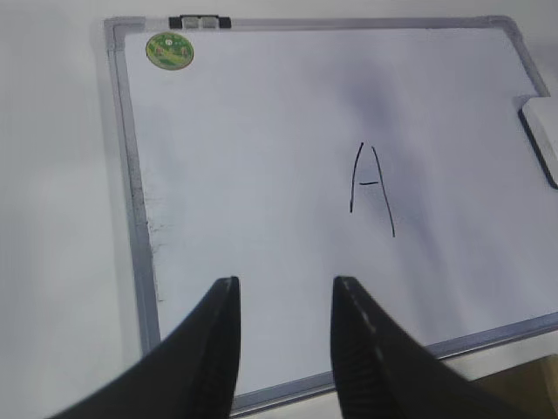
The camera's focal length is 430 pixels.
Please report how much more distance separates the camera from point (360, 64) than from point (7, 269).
Roughly 7.6 inches.
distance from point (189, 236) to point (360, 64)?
Roughly 13.0 inches.
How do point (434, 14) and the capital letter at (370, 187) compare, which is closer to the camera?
The capital letter at (370, 187).
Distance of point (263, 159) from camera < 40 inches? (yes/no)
Yes.
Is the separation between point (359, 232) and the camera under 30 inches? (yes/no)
Yes.
